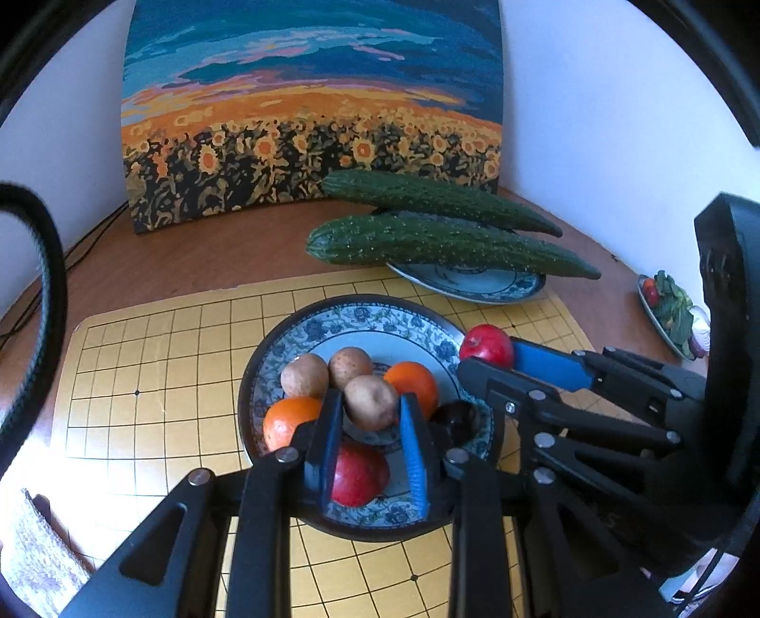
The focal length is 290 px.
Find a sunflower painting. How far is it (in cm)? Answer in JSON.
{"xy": [246, 99], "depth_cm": 21.7}
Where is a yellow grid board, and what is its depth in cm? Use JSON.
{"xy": [148, 387], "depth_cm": 14.8}
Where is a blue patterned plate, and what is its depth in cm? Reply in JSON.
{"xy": [394, 331], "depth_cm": 19.5}
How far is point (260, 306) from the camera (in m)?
0.201
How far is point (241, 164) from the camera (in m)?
0.255
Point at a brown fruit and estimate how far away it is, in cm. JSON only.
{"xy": [370, 398], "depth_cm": 11.3}
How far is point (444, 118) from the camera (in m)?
0.297
